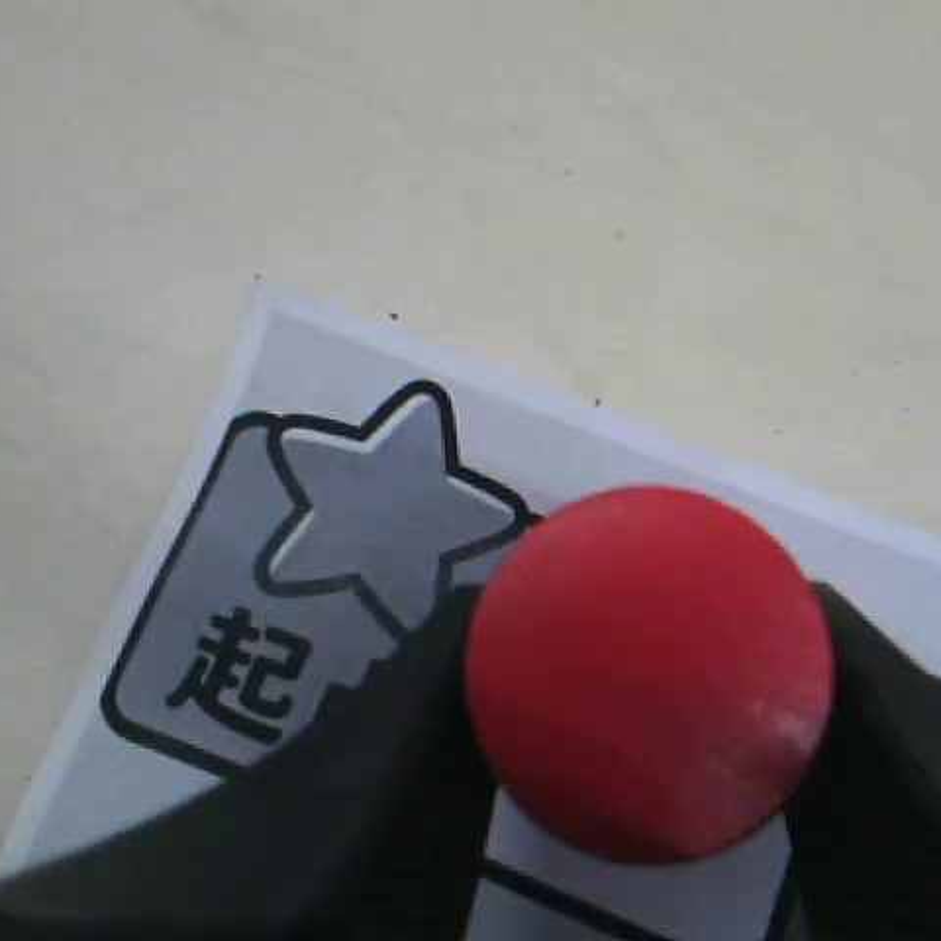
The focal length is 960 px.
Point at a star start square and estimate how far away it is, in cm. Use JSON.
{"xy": [355, 571], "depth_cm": 14.3}
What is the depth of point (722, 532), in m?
0.10
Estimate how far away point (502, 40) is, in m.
0.16
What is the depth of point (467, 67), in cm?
16.2
